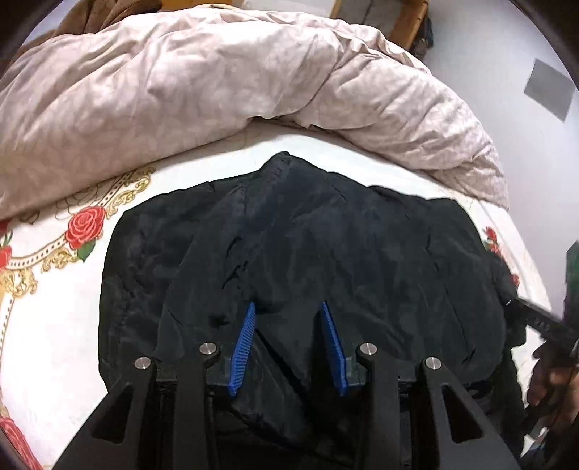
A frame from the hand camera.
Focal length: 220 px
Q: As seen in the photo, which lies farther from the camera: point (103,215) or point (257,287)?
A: Point (103,215).
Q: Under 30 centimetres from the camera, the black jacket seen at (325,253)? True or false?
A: True.
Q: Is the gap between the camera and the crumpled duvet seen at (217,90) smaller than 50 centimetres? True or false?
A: True.
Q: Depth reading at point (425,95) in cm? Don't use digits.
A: Thirty-two centimetres.
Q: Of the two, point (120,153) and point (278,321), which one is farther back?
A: Point (120,153).
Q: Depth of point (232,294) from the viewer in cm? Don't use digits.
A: Thirteen centimetres.
